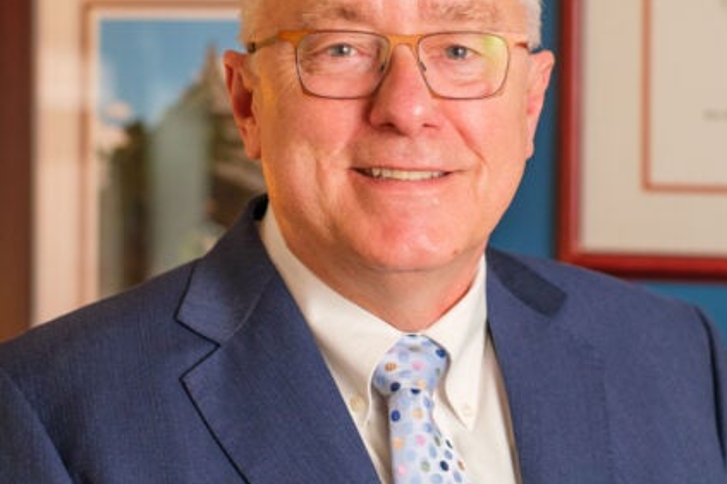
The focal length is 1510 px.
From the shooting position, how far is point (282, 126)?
1.52m

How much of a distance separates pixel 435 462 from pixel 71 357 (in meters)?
0.38

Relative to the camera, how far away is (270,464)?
1481 mm

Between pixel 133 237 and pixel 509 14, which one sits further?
pixel 133 237

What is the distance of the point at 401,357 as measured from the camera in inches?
62.5

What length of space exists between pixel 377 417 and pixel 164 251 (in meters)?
0.91

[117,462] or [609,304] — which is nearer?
[117,462]

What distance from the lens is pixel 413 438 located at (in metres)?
1.54

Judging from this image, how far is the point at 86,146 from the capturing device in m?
2.41

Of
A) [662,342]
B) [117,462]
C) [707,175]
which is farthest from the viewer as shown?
[707,175]

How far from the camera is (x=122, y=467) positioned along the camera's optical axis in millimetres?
1459

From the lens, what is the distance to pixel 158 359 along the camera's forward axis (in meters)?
1.53

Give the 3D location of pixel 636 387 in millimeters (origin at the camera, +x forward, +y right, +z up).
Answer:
(1734, 315, -167)

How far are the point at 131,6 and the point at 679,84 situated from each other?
0.87 metres

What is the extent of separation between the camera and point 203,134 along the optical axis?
2.39m

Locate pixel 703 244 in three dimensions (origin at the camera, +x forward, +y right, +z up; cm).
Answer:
(226, 51, 0)

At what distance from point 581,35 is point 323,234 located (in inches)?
35.0

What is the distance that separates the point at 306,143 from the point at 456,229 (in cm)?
17

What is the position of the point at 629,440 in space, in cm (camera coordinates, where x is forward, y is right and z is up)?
(168, 30, -22)

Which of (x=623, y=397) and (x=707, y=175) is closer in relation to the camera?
(x=623, y=397)

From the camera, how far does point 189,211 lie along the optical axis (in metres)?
2.40

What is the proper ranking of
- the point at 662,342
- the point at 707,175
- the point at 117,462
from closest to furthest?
1. the point at 117,462
2. the point at 662,342
3. the point at 707,175

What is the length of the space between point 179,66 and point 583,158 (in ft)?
2.14
